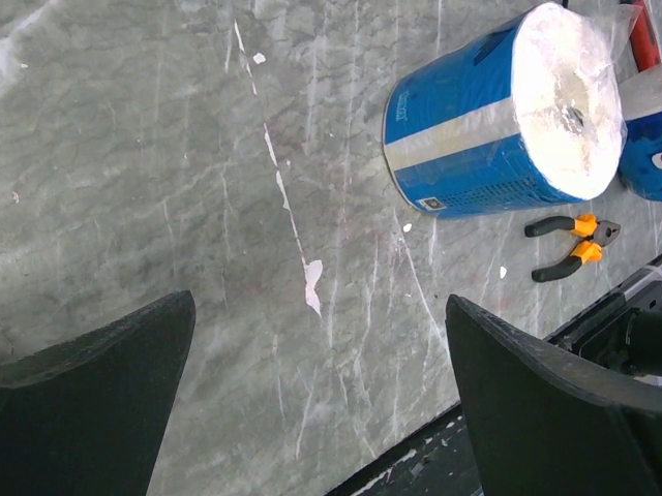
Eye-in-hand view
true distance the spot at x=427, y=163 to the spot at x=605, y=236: 26.5 cm.
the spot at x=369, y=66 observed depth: 29.8 cm.
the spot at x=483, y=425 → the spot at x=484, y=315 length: 2.8 cm.
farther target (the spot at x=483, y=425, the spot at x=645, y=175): The spot at x=645, y=175.
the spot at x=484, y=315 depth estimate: 12.1 cm.
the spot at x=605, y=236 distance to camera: 43.1 cm.
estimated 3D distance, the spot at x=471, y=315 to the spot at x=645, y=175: 41.8 cm.
